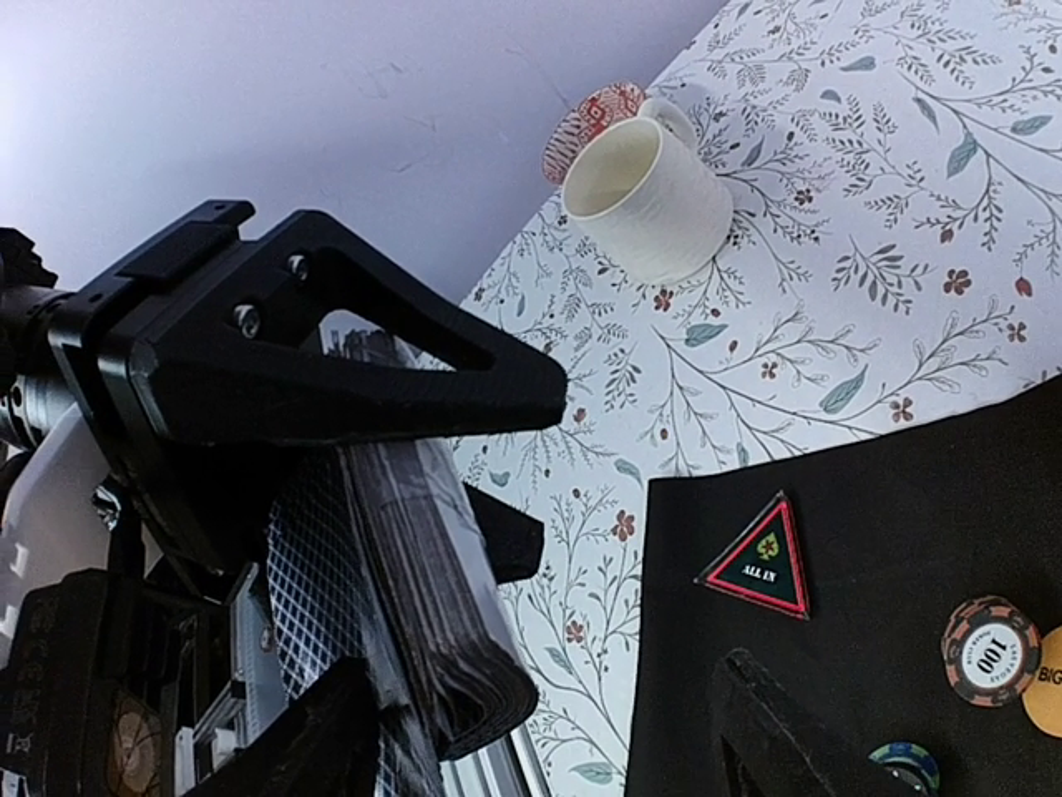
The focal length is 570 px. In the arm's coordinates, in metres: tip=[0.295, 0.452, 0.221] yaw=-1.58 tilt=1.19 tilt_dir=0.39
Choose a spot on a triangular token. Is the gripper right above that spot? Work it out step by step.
Triangular token: at (757, 572)
Going straight down, the gripper lands at: (541, 684)
Error right in the image ≈ -0.037 m, after correcting for the viewing angle (in raw pixels, the point is right of the landing spot)
Error up in the image ≈ 0.063 m
Image right, in the arm's axes = (cos(yaw), sin(yaw)) = (cos(-1.58), sin(-1.58)) = (-0.009, -1.000)
Image up, in the arm's axes = (-sin(yaw), cos(yaw)) = (1.000, -0.009)
Move = error right · image right + error up · image up = -0.037 · (-0.009, -1.000) + 0.063 · (1.000, -0.009) = (0.063, 0.036) m
Target = tip + move = (0.295, 0.452) + (0.063, 0.036) = (0.358, 0.488) m
Distance to move = √(0.063² + 0.036²) = 0.073 m
Lined up (within 0.02 m)? 0.073 ≥ 0.02, so no
